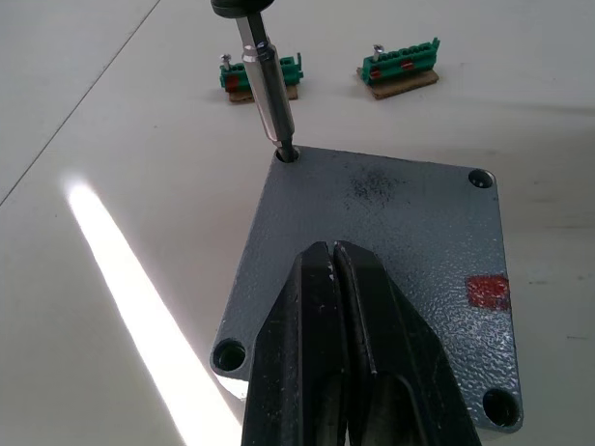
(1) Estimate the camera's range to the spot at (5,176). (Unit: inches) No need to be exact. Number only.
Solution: 8
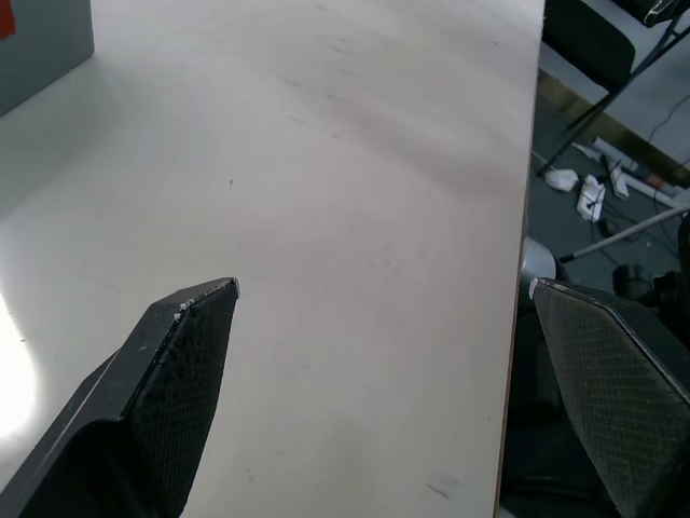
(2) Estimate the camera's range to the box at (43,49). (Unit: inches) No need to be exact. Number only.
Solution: 5
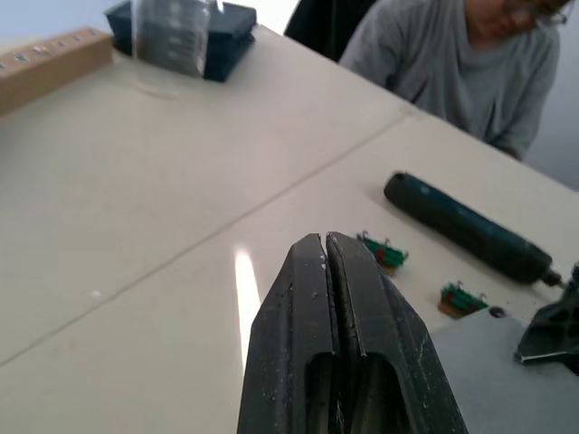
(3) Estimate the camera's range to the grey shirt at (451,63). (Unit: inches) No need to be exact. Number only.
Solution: 32
